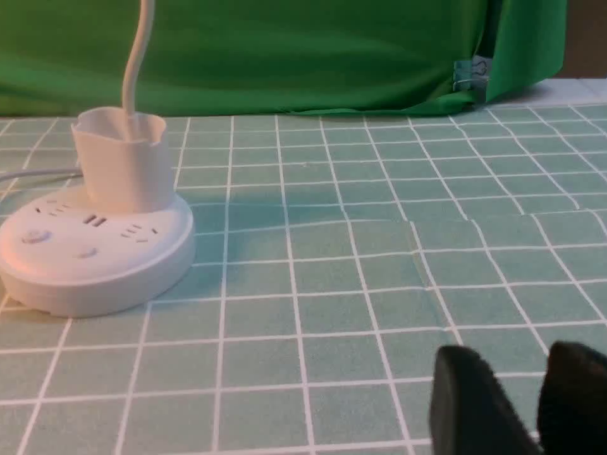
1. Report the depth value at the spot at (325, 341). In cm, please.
34.3 cm
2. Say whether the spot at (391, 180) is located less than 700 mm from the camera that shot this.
yes
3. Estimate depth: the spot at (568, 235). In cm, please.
44.2 cm
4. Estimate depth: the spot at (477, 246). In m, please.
0.428 m
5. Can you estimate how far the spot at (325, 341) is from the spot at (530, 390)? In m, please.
0.115 m
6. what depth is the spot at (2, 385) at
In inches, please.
12.3 in
